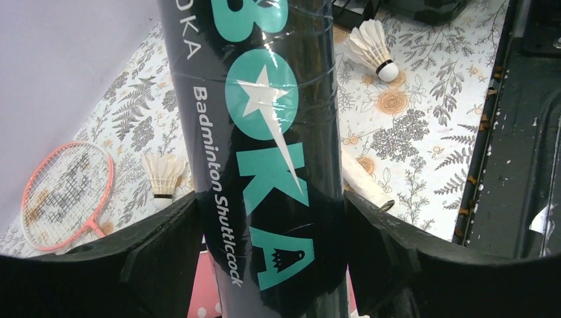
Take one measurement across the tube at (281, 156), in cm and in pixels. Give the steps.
True size ≈ 5.8 cm
Edges: (190, 163), (340, 152)
Size in pixels = √((340 - 190)² + (163 - 152)²) = 150 px
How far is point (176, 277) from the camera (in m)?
0.100
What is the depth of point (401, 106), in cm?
38.9
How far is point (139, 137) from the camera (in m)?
0.530
